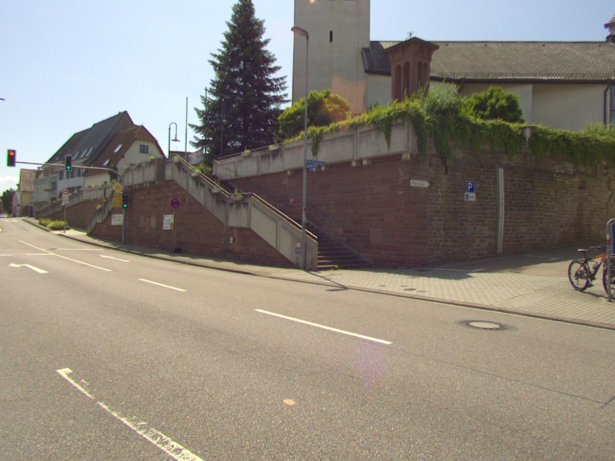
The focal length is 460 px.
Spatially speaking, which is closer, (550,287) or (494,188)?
(550,287)

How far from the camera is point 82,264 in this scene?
18378mm

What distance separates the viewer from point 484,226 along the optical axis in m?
18.0

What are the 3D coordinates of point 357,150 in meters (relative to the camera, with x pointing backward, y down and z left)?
(-17.63, -3.03, -1.93)

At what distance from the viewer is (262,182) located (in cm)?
2384

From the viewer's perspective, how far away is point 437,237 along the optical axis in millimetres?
16764

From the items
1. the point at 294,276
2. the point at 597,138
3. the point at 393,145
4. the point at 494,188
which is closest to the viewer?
the point at 294,276

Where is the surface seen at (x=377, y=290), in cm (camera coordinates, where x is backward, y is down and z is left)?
(-1140, 142, -173)

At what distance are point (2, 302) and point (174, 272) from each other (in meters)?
7.59

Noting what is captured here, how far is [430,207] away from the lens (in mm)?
16541

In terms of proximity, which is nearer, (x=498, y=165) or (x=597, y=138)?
(x=498, y=165)

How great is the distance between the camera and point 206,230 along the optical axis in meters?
23.0

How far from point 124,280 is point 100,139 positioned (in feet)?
220

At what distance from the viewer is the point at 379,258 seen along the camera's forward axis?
17223mm

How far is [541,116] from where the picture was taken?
3241 centimetres

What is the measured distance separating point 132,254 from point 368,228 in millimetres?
14756

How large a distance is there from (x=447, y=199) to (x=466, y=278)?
4595mm

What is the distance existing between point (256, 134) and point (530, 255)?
20.5 metres

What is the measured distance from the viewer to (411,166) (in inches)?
633

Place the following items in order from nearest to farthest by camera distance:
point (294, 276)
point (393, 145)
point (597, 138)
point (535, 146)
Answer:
1. point (294, 276)
2. point (393, 145)
3. point (535, 146)
4. point (597, 138)

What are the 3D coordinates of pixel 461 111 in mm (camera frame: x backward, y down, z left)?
(-17996, -4570, -6068)

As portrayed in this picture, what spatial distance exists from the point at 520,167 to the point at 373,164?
6.51 metres

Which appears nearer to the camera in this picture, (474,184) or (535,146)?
(474,184)
